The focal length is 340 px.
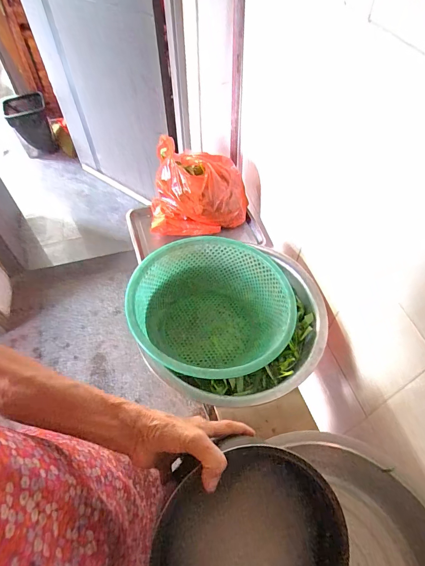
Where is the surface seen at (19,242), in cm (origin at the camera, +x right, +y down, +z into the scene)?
(-95.6, -20.4, 168.2)

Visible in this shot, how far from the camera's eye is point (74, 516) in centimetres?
31.7

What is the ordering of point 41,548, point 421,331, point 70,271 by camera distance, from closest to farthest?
point 41,548 → point 421,331 → point 70,271

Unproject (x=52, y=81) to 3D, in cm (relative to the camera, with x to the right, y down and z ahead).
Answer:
(-100.3, -126.1, 211.9)

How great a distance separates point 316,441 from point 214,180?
2.270 ft

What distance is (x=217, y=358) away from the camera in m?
0.75

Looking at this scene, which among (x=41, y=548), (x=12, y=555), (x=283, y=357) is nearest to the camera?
(x=12, y=555)

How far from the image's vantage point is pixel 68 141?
239.2cm

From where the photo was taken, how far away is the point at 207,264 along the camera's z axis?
0.84 meters

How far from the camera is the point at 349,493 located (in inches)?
25.69

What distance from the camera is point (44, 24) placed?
191.9cm

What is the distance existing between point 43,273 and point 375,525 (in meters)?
1.59

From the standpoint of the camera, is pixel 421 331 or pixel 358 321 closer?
pixel 421 331

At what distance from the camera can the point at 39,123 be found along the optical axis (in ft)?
7.78

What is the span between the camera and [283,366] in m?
0.76

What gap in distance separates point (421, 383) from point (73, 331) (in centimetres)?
131.4

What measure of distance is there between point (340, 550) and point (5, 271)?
66.67 inches

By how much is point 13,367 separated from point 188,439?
195 millimetres

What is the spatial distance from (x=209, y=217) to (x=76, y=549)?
79.7cm

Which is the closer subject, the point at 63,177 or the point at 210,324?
the point at 210,324

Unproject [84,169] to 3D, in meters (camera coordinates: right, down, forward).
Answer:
(-0.794, -0.702, 2.100)

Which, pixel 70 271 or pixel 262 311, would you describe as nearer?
pixel 262 311

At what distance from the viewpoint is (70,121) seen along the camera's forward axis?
86.68 inches
